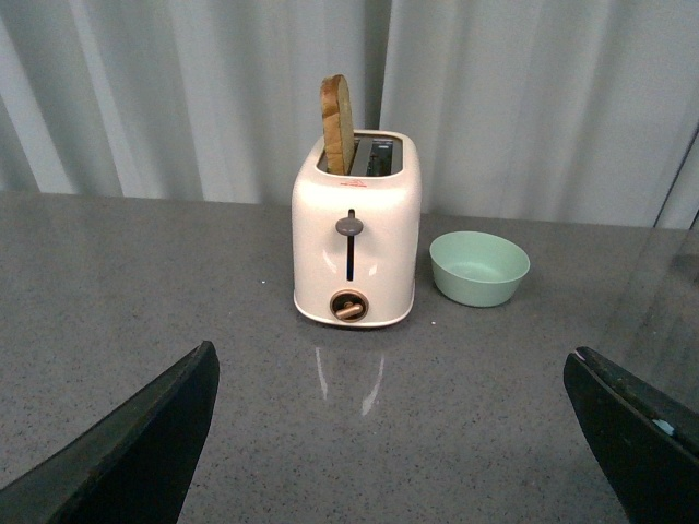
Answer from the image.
Prompt: Find the toaster. Give the pixel, then the depth in cm.
Response: (355, 234), 38.1 cm

Prompt: If I'm looking through this camera, how far away is the mint-green bowl, in cm? Tell me briefly.
Response: Approximately 58.1 cm.

